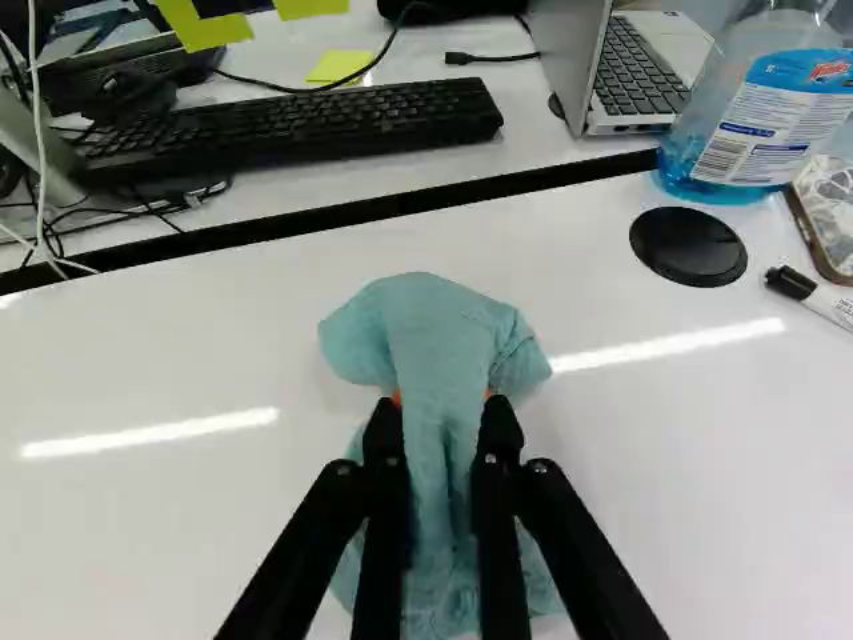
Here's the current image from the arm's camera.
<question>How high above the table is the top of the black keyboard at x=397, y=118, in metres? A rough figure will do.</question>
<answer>0.04</answer>
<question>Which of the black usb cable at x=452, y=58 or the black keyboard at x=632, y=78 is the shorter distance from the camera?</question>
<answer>black keyboard</answer>
